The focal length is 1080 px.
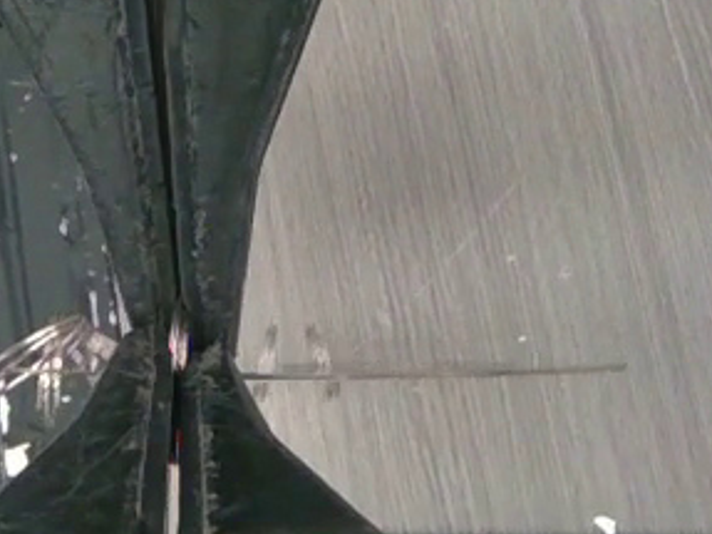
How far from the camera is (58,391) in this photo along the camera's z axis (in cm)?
47.3

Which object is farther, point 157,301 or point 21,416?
point 21,416

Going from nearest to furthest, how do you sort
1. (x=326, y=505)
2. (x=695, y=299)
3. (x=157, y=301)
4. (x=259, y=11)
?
1. (x=326, y=505)
2. (x=259, y=11)
3. (x=157, y=301)
4. (x=695, y=299)

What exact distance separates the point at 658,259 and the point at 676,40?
96 mm

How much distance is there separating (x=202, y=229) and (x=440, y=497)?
35.4 cm

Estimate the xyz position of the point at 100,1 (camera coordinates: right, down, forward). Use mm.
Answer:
(-26, -27, 106)

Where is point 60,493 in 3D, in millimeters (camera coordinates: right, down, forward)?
(-25, 19, 89)

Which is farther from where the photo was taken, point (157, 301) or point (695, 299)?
point (695, 299)

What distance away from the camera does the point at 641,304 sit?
1.549ft

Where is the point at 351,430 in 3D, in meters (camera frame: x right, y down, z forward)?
(-0.004, 0.070, 0.469)

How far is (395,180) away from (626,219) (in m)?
0.098

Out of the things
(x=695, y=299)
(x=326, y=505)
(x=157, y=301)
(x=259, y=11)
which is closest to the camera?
(x=326, y=505)

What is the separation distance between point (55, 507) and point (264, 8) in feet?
0.178

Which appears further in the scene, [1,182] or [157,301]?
[1,182]

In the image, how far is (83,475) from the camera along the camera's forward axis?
0.303 feet

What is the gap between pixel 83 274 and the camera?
48.0 centimetres

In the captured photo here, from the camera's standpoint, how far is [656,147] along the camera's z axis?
48.0 cm

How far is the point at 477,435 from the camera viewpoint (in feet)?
1.535

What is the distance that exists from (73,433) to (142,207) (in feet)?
0.109

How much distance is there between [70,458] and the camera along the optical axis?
0.319 feet

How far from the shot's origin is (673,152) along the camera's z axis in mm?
479

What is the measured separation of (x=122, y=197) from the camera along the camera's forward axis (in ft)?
0.412
